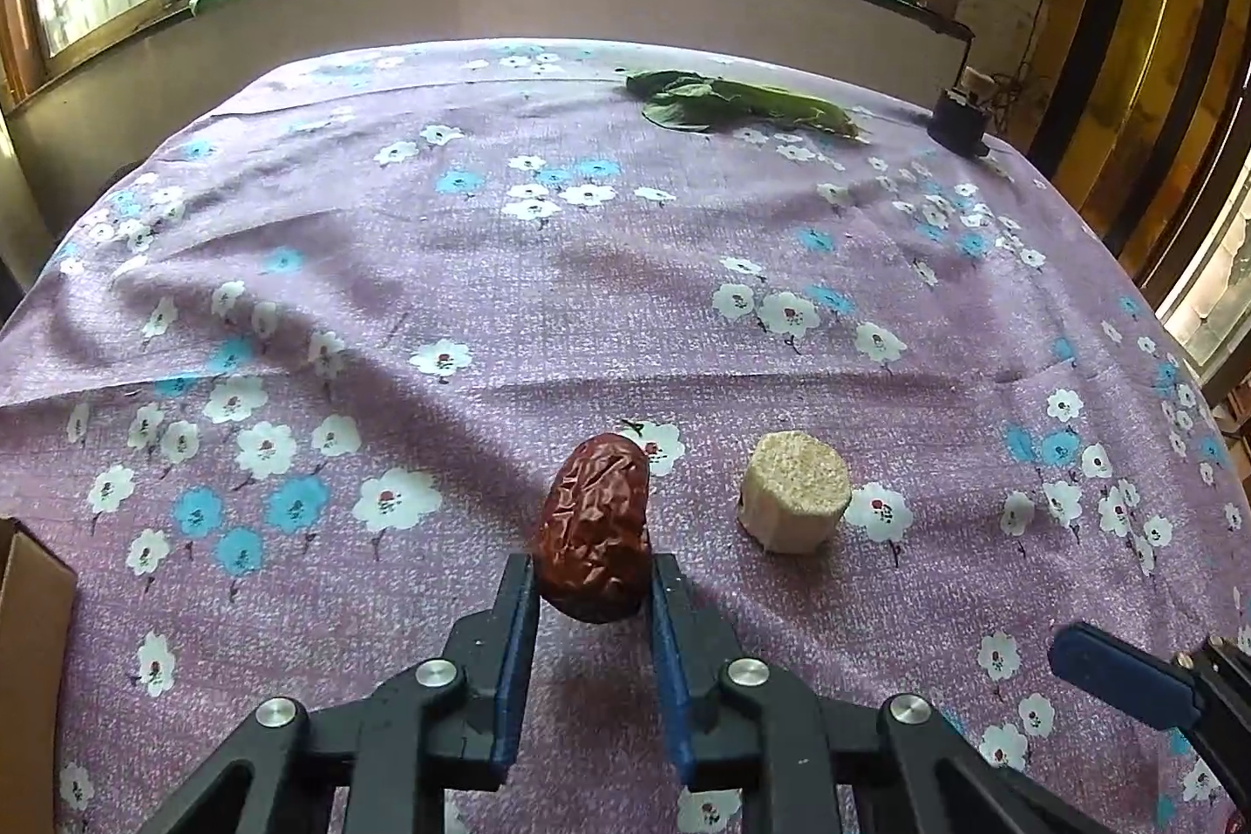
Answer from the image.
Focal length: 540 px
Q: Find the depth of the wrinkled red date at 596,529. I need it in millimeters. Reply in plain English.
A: I'd estimate 109 mm.
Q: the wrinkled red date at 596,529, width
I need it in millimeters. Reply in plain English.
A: That'd be about 24 mm.
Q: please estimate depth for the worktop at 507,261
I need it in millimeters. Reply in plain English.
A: Its depth is about 224 mm.
